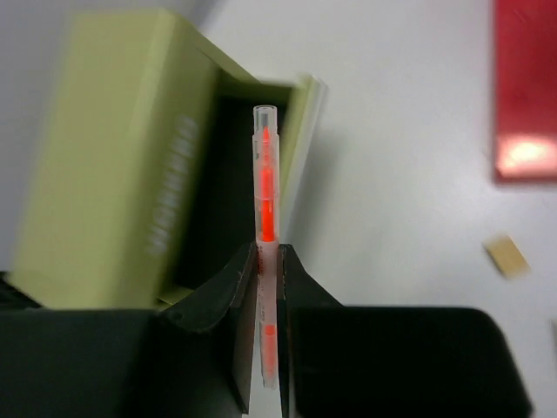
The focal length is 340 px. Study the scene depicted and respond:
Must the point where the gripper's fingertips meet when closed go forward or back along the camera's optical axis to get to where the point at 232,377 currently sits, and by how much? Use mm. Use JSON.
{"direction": "back", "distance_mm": 76}

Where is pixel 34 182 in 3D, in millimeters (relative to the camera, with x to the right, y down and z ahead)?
(-238, -30, 325)

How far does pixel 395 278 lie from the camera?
365 mm

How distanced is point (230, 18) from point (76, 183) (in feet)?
1.12

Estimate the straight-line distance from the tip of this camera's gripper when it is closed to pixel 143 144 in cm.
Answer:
17.5

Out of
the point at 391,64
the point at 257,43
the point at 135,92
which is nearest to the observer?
the point at 135,92

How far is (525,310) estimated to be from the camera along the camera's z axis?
312 millimetres

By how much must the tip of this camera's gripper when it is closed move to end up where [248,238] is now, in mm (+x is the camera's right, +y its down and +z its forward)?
(-28, 9, 206)

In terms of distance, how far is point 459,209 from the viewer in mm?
343

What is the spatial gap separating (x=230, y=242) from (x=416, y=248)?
0.20 metres

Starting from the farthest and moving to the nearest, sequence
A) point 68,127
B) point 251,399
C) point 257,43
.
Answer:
point 257,43 → point 251,399 → point 68,127

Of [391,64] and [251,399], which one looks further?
[251,399]

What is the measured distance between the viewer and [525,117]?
1.034 feet

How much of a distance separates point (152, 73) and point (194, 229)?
0.18 metres

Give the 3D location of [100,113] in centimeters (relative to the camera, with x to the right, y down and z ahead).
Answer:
(-15.5, -8.6, 28.9)

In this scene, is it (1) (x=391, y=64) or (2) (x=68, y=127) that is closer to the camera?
(2) (x=68, y=127)

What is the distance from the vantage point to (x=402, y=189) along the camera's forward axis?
1.211 ft

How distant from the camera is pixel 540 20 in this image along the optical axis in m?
0.32

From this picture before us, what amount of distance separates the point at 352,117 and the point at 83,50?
282mm

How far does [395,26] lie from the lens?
0.39 meters

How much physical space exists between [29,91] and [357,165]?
0.47 m

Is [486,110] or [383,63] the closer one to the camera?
[486,110]

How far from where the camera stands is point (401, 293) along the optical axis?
361mm

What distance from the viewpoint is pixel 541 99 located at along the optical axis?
1.021 feet

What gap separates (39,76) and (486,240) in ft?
1.96

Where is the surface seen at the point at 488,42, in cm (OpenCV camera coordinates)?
(21.2, -17.5, 34.3)

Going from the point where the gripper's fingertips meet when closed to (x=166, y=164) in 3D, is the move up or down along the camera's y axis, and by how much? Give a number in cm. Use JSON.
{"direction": "up", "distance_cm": 5.9}
